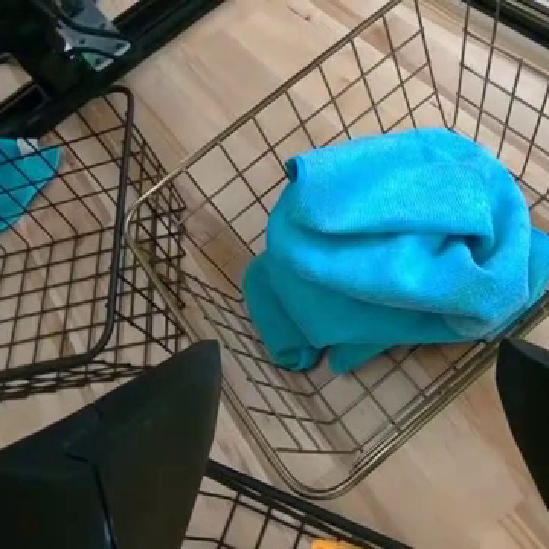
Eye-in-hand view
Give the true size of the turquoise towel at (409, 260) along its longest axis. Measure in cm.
19.8 centimetres
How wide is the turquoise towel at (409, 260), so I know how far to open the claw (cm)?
14.1 centimetres
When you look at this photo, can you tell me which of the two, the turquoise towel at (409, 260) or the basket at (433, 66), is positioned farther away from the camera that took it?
the basket
